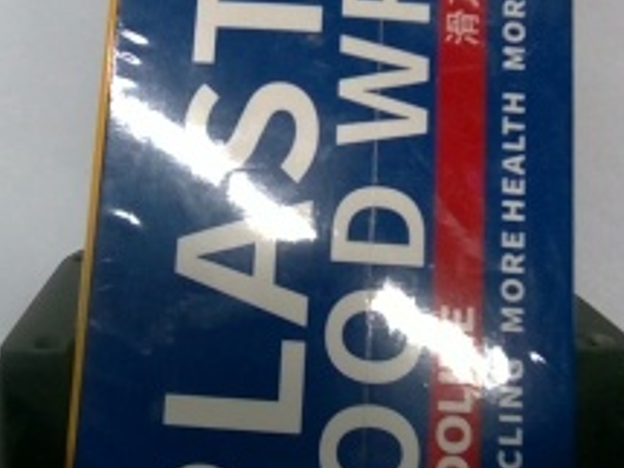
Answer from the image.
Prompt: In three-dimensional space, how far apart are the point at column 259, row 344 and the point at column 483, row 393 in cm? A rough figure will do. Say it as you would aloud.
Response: three centimetres

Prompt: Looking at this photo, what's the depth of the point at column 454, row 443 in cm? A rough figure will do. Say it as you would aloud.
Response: seven centimetres

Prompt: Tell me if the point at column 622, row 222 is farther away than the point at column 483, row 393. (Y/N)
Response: Y

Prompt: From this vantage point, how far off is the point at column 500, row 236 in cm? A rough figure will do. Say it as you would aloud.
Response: eight centimetres

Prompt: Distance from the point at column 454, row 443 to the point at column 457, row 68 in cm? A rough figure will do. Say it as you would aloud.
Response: five centimetres

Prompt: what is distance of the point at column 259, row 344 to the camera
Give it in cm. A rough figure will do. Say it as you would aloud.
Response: seven centimetres

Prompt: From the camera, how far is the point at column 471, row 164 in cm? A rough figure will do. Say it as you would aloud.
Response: eight centimetres

